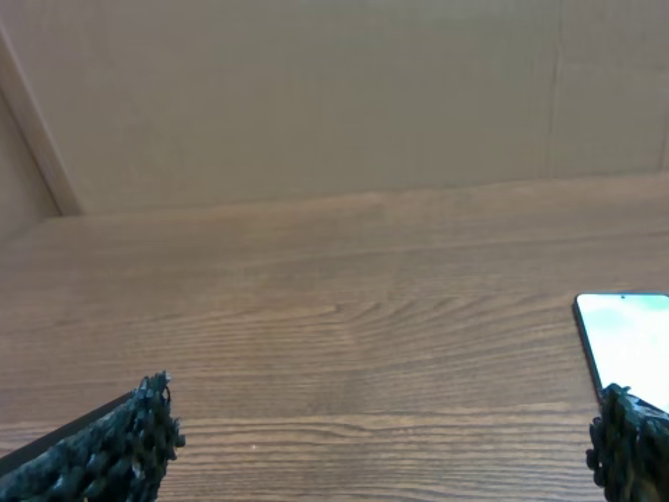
Question: fingertips to the phone, forward component along the tool axis only in centimeters?
Answer: The gripper's remaining advance to be level with the phone is 17.1 centimetres.

Question: Checking alignment with the phone: does the arm go left or right?
Answer: Measured against the claw, the phone lies right.

